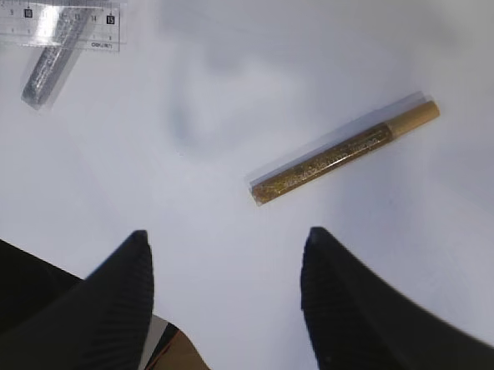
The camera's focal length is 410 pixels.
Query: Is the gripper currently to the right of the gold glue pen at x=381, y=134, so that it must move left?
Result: No
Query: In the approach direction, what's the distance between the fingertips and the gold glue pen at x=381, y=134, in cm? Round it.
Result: I'd say 14cm.
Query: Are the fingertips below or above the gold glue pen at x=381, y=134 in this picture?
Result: The fingertips appear below the gold glue pen at x=381, y=134 in the picture.
